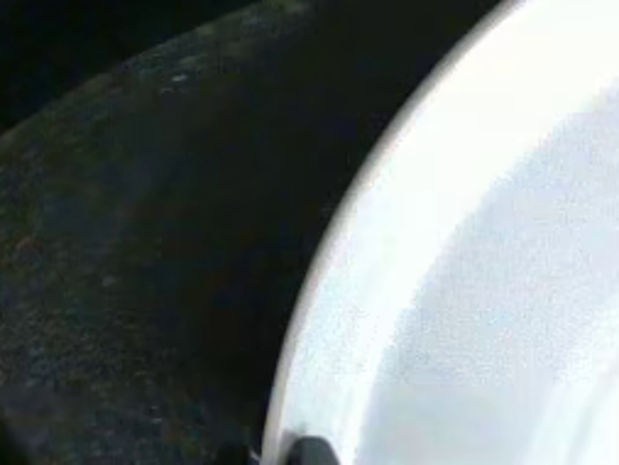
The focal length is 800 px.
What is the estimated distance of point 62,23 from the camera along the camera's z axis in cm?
10.0

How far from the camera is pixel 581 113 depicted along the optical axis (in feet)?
0.350

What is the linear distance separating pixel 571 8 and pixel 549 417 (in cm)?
5.4

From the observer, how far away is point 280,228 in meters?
0.109

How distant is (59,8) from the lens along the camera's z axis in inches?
3.90

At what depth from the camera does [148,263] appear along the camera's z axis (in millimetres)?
108

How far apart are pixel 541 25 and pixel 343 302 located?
0.044 m

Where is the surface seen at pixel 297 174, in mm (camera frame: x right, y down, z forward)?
(-2, -8, 109)

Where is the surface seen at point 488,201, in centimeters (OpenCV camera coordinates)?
(2.4, -0.4, 10.7)

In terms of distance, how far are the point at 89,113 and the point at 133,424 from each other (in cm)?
4.3

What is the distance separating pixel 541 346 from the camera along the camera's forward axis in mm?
108

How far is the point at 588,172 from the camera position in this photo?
0.352 feet

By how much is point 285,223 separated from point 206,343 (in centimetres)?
2.0

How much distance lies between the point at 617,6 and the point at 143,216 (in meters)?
0.069

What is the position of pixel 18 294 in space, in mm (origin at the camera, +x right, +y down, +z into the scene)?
(-40, 9, 108)

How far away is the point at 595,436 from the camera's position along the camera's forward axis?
0.110 m

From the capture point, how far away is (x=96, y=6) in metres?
0.101
